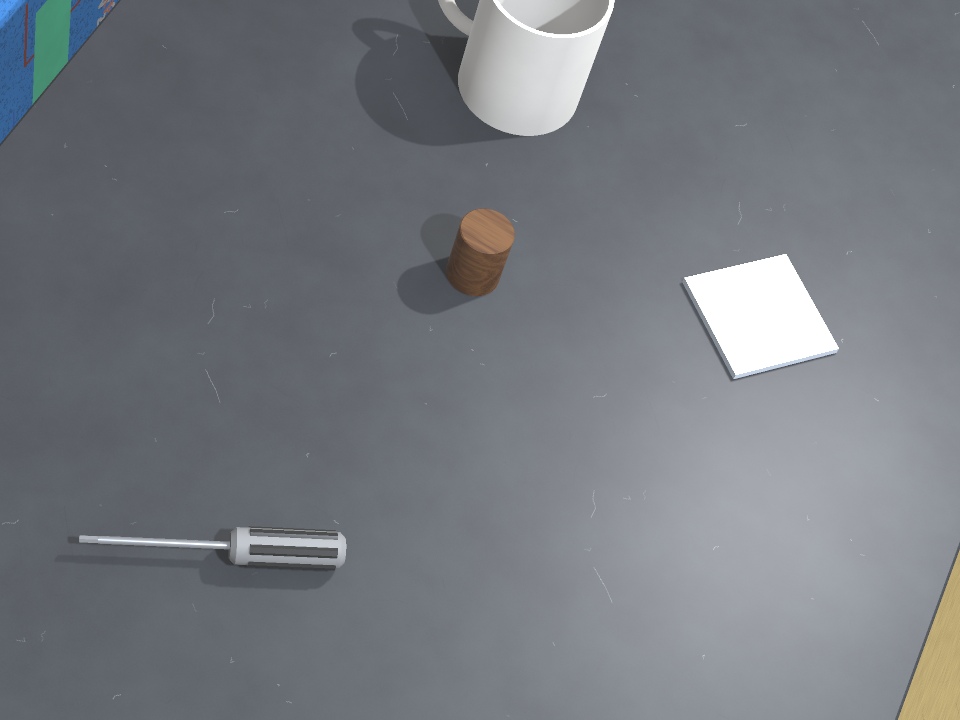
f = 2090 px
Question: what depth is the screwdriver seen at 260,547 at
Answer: It's roughly 112 centimetres from the lens.

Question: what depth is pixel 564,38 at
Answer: It's roughly 127 centimetres from the lens.

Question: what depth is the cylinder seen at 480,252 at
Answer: It's roughly 123 centimetres from the lens.

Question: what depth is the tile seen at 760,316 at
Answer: It's roughly 130 centimetres from the lens.

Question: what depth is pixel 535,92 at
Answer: It's roughly 131 centimetres from the lens.

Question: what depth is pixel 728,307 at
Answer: It's roughly 130 centimetres from the lens.

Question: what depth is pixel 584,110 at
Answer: 137 centimetres or so.

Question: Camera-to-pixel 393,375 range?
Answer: The depth is 123 centimetres.

